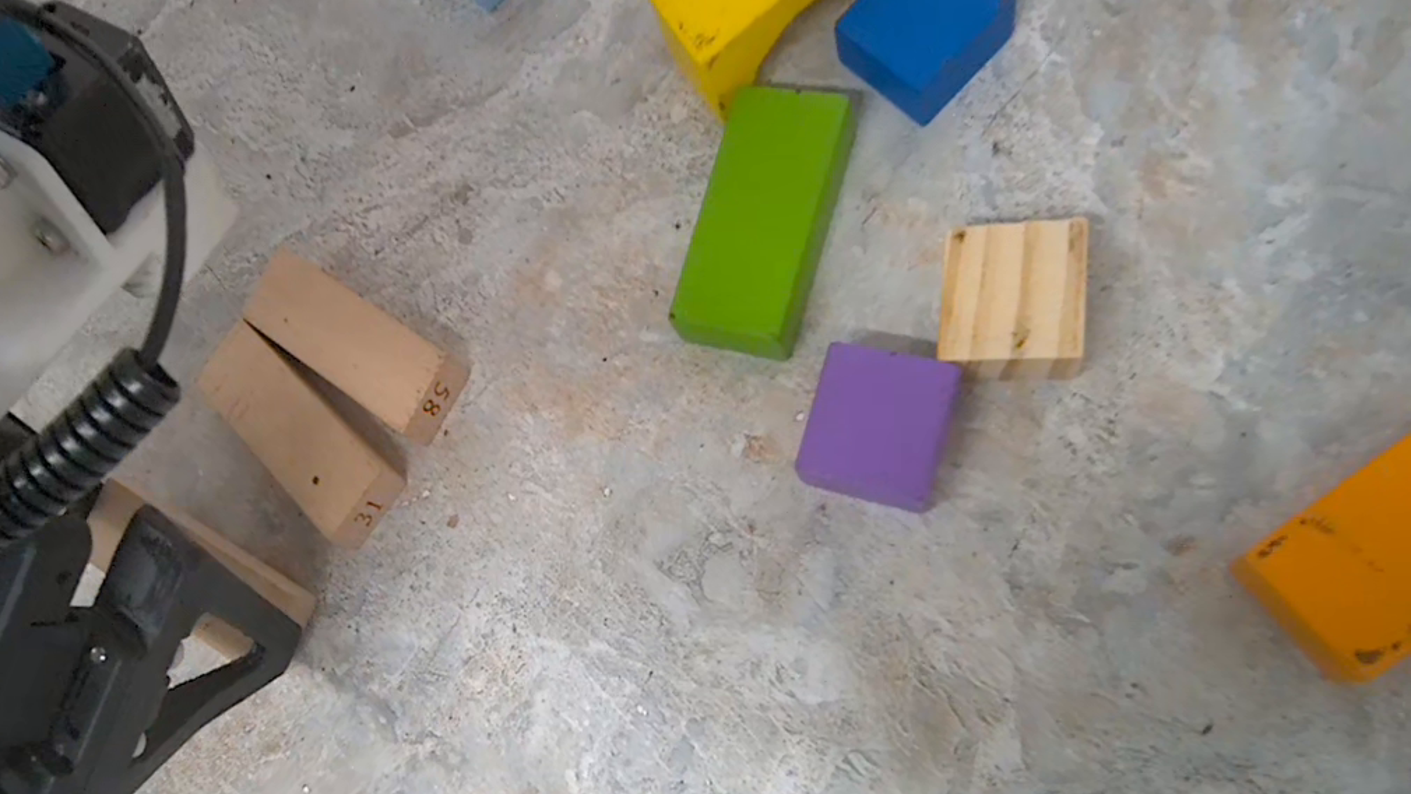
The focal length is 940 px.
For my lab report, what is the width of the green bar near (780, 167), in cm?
3.2 centimeters.
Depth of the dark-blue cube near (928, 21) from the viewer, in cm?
22.3 centimeters.
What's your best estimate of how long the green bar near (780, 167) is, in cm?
6.3 centimeters.
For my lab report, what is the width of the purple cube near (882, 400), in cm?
3.0 centimeters.
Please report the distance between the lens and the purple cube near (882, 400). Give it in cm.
21.2 centimeters.
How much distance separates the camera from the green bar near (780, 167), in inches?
9.1 inches.
